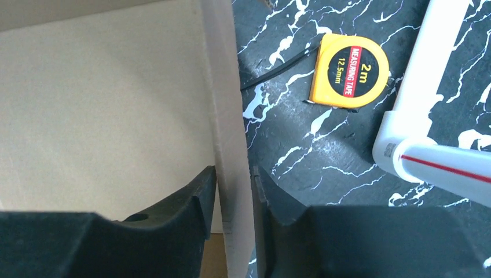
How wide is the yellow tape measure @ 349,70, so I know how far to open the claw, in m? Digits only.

0.057

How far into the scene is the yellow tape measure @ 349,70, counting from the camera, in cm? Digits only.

19.8

